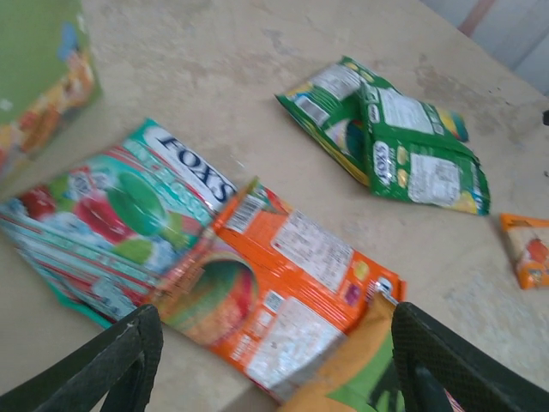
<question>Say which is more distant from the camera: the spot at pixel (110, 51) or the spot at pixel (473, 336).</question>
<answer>The spot at pixel (110, 51).</answer>
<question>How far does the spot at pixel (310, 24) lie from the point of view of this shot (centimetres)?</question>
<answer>49.0 centimeters.</answer>
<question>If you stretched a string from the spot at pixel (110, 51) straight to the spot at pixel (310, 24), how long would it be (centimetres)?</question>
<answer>28.4 centimeters.</answer>
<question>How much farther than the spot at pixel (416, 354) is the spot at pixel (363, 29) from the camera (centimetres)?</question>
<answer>44.4 centimeters.</answer>
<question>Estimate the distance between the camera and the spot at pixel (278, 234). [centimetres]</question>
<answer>25.0 centimeters.</answer>
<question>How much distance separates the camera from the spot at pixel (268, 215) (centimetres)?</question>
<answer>25.7 centimeters.</answer>
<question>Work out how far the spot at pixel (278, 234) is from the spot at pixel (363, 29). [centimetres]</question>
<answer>42.4 centimeters.</answer>
